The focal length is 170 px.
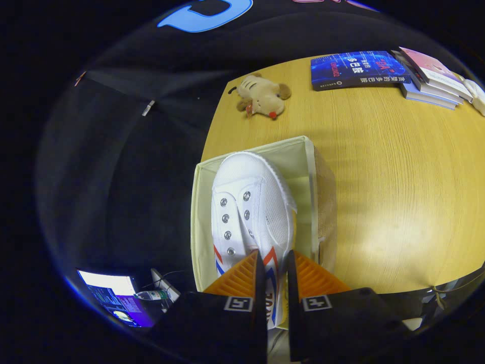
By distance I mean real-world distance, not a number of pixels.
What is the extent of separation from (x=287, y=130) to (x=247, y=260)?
36.9 cm

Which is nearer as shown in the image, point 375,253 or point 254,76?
point 375,253

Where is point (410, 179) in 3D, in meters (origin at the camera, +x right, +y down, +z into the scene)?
(0.298, -0.010, 0.185)

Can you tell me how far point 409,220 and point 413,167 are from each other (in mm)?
119

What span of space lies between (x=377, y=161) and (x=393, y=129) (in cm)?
9.9

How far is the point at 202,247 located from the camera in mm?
252

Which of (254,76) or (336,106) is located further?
(254,76)

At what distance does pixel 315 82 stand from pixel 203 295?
50.2cm

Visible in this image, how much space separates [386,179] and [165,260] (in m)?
1.031

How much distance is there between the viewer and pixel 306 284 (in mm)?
78

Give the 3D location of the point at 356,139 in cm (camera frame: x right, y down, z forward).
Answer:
(23.2, -10.7, 27.7)

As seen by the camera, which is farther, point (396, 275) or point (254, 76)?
point (254, 76)

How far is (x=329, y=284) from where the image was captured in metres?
0.071

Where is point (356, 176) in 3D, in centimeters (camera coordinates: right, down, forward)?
(21.6, -1.4, 26.3)

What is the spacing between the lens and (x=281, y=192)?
137mm

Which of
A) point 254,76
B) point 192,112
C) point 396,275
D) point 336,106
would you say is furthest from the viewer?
point 192,112

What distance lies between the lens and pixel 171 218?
840 mm

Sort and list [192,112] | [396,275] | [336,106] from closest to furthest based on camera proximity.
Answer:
[396,275], [336,106], [192,112]

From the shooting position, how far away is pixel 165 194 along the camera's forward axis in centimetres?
83.1

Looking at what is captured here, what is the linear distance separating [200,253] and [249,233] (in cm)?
16.2

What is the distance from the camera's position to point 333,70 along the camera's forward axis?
295 mm

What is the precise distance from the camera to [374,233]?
0.213 m

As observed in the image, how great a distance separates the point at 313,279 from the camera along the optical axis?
0.082 meters
